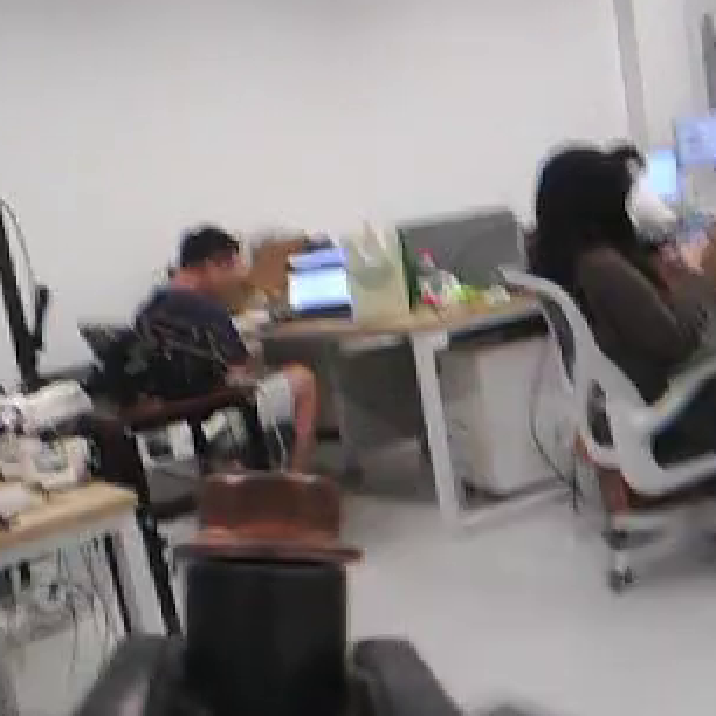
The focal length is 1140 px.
**Question:** What would you say the width of the sleeve @ 621,295 is?
**Answer:** 0.14 meters

**Question:** How long do you think the sleeve @ 621,295 is?
**Answer:** 0.35 meters

